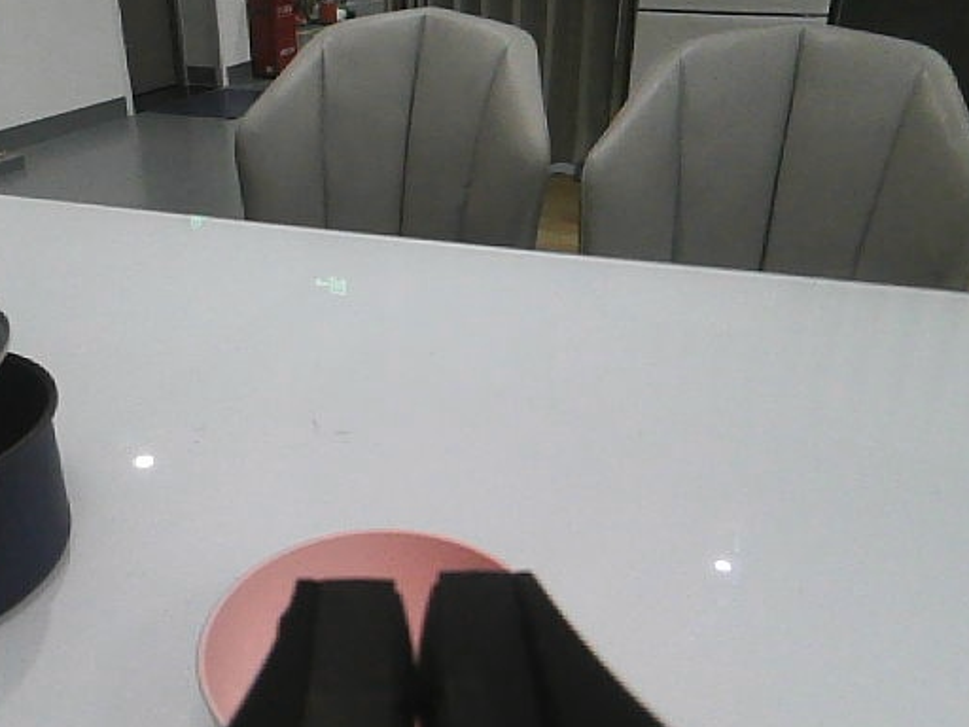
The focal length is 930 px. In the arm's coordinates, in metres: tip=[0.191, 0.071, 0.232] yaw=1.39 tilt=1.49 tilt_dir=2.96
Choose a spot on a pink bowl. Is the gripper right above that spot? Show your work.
Pink bowl: pixel (241, 629)
Going straight down, the gripper lands at: (418, 646)
Offset right in the image ≈ -0.074 m
Offset up in the image ≈ 0.209 m
Image right, in the arm's axes = (cos(yaw), sin(yaw)) = (cos(1.39), sin(1.39)) = (0.180, 0.984)
Image up, in the arm's axes = (-sin(yaw), cos(yaw)) = (-0.984, 0.180)
Move = offset right * image right + offset up * image up = -0.074 * (0.180, 0.984) + 0.209 * (-0.984, 0.180) = (-0.219, -0.035) m
New position = tip + move = (0.191, 0.071) + (-0.219, -0.035) = (-0.028, 0.036) m
Length of the move = sqrt((-0.219)^2 + (-0.035)^2) = 0.222 m
Lined up (within 0.02 m)? 0.222 >= 0.02, so no
